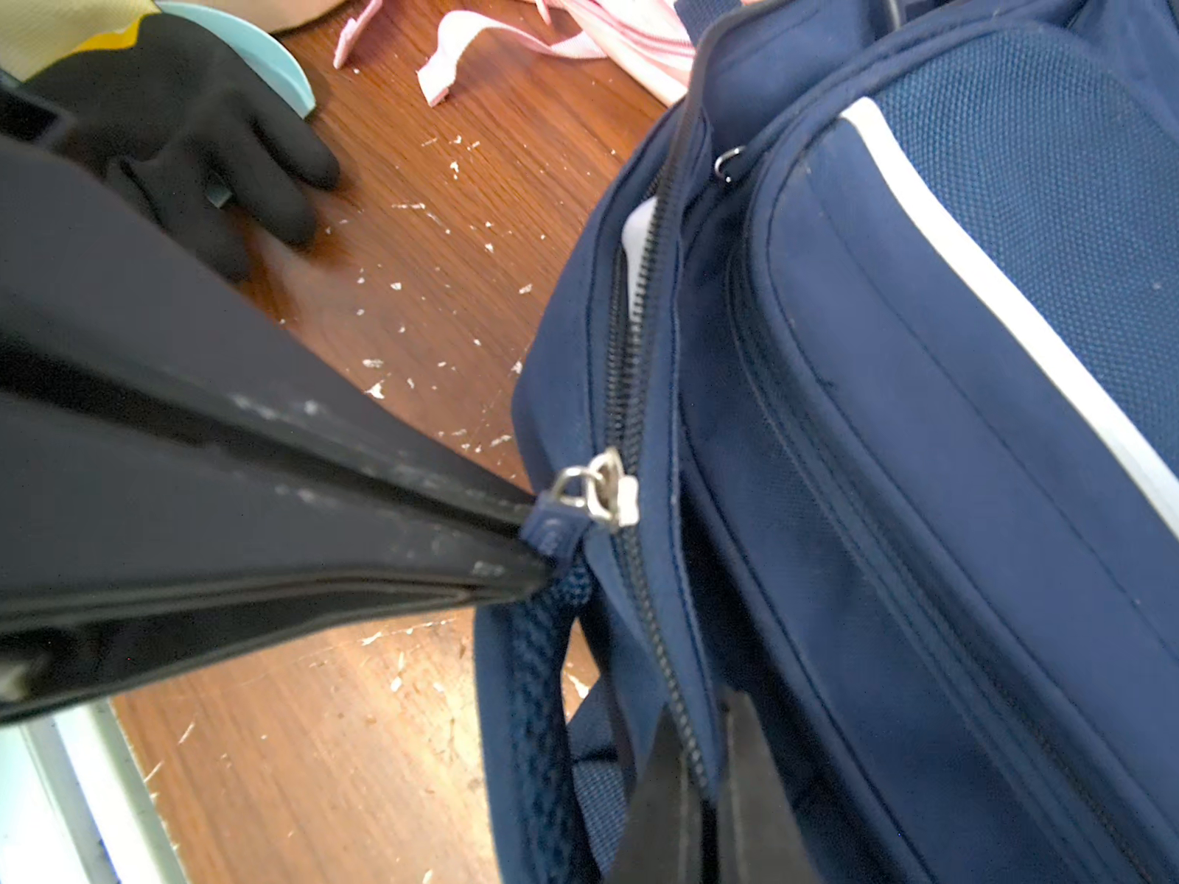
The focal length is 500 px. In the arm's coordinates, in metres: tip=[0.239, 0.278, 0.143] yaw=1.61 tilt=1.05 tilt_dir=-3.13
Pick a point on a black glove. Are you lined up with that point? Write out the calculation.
Black glove: pixel (189, 138)
Going straight down, the gripper lands at: (666, 717)
Offset right in the picture ~ -0.228 m
Offset up in the picture ~ 0.229 m
Picture right, in the arm's axes = (cos(yaw), sin(yaw)) = (cos(1.61), sin(1.61)) = (-0.039, 0.999)
Picture up, in the arm's axes = (-sin(yaw), cos(yaw)) = (-0.999, -0.039)
Move = offset right * picture right + offset up * picture up = -0.228 * (-0.039, 0.999) + 0.229 * (-0.999, -0.039) = (-0.220, -0.237) m
Target = tip + move = (0.239, 0.278) + (-0.220, -0.237) = (0.019, 0.041) m
Length of the move = sqrt((-0.220)**2 + (-0.237)**2) = 0.323 m
Lined up (within 0.02 m)? 0.323 >= 0.02, so no
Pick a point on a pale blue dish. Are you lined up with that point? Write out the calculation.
Pale blue dish: pixel (281, 61)
Going straight down, the gripper lands at: (666, 717)
Offset right in the picture ~ -0.211 m
Offset up in the picture ~ 0.300 m
Picture right, in the arm's axes = (cos(yaw), sin(yaw)) = (cos(1.61), sin(1.61)) = (-0.039, 0.999)
Picture up, in the arm's axes = (-sin(yaw), cos(yaw)) = (-0.999, -0.039)
Move = offset right * picture right + offset up * picture up = -0.211 * (-0.039, 0.999) + 0.300 * (-0.999, -0.039) = (-0.291, -0.222) m
Target = tip + move = (0.239, 0.278) + (-0.291, -0.222) = (-0.052, 0.056) m
Length of the move = sqrt((-0.291)**2 + (-0.222)**2) = 0.366 m
Lined up (within 0.02 m)? 0.366 >= 0.02, so no
